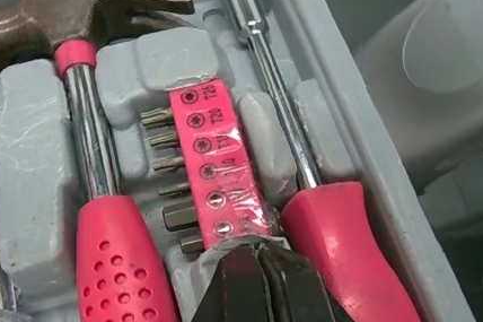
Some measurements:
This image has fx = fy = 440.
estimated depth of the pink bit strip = 11 cm.
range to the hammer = 11 cm.
